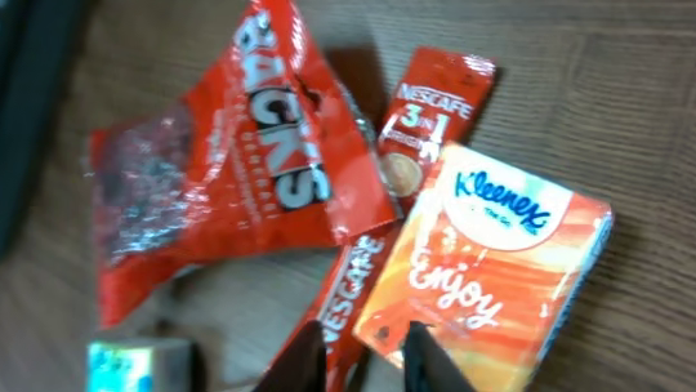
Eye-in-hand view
Operator: Determine whether the red snack bag located at <215, 176> is located at a distance greater than 0.07 m from the camera.
Robot: Yes.
Operator: I want to know how far the spot at <134, 132> is from the camera.
Robot: 0.212 m.
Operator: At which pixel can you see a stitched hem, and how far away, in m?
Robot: No stitched hem in view.
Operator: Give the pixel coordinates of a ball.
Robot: Not visible.
Operator: How far is it from the spot at <384, 102> over to the spot at <232, 165>?
Robot: 0.068 m.
